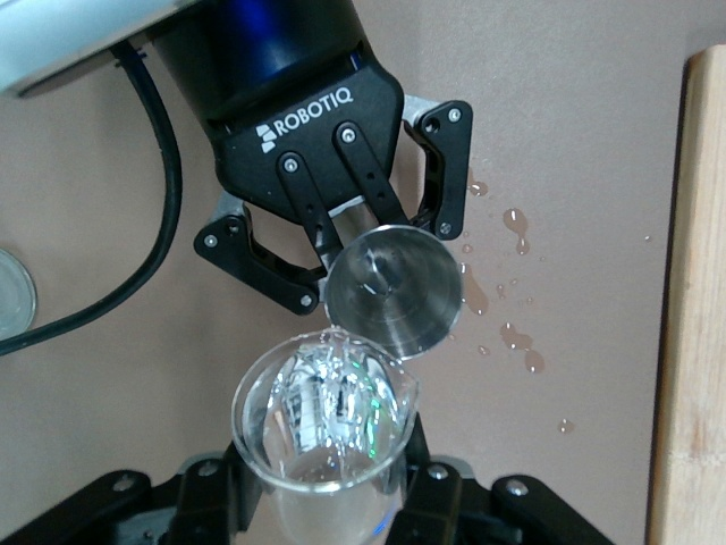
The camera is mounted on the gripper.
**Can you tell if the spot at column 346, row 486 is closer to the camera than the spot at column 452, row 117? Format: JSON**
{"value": true}

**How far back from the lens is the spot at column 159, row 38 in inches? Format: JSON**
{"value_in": 5.4}

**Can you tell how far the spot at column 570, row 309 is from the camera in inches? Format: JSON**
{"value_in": 10.8}

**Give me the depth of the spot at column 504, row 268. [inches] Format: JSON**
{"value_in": 10.7}

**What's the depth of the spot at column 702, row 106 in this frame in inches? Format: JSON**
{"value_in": 9.2}

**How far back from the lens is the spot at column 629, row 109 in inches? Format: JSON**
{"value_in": 9.8}

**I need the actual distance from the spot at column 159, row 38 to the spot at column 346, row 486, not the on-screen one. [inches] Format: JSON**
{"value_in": 5.8}

